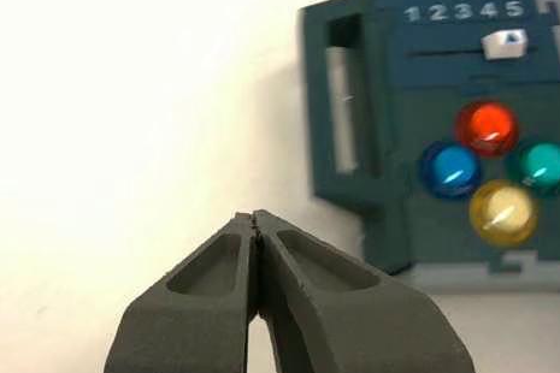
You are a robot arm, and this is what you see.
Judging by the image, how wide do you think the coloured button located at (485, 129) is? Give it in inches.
1.2
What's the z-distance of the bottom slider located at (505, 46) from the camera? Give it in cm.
28.8
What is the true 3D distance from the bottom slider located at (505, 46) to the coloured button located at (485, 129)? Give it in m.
0.050
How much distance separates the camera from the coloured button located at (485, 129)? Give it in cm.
27.8
